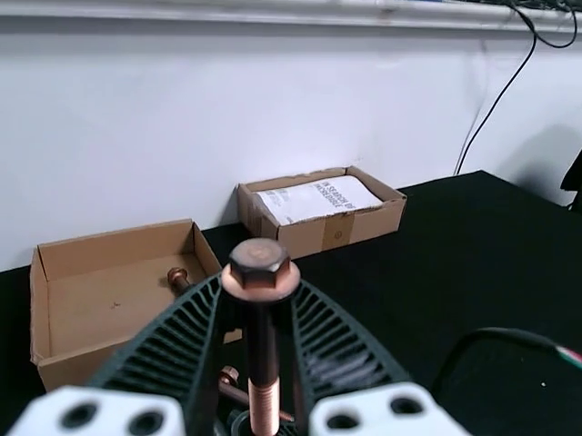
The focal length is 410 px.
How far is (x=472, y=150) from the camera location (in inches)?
27.92

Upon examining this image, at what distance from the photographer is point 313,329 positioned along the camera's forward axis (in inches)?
3.84

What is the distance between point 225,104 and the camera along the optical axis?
1.473 ft

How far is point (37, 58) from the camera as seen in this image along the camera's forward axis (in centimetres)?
34.7

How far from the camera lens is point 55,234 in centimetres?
42.2

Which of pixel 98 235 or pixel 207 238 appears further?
pixel 207 238

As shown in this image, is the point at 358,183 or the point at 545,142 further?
the point at 545,142

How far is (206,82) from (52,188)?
0.185m

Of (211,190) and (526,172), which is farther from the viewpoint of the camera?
(526,172)

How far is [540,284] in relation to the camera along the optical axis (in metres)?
0.457

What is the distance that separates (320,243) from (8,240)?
0.318 metres

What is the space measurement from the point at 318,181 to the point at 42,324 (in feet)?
1.170

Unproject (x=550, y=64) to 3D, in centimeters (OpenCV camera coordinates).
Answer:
(44.7, -26.6, 70.8)

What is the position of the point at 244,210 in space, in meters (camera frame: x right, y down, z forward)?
(-0.058, -0.011, 0.503)

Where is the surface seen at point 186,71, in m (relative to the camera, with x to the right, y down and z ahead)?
(-0.105, -0.148, 0.412)

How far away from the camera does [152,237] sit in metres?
0.431

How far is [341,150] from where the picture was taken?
564 mm

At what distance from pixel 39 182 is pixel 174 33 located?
191mm

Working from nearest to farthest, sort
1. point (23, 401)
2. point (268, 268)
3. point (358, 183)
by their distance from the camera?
point (268, 268) < point (23, 401) < point (358, 183)

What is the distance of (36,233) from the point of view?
0.413 m

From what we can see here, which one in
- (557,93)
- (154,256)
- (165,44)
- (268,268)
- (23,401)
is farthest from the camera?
(557,93)

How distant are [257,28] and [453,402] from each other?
39.2cm

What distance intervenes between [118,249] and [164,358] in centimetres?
36.2
